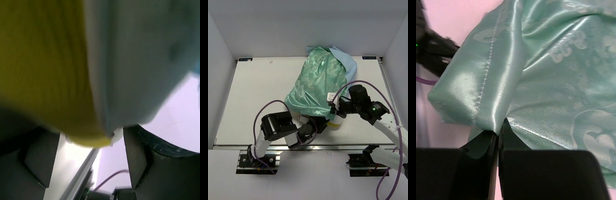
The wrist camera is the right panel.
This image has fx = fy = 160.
- further back: the spot at (511, 64) or the pillowcase located at (561, 75): The pillowcase located at (561, 75).
- the spot at (564, 63) distance from lens: 30.3 cm.
- range to the spot at (597, 84): 31.5 cm.
- closer one (the spot at (473, 151), the spot at (417, 135)): The spot at (473, 151).
- range to the spot at (431, 150): 3.3 cm.
- range to the spot at (533, 125): 26.8 cm.
- Distance (the pillowcase located at (561, 75), the spot at (417, 135)): 29.0 cm.
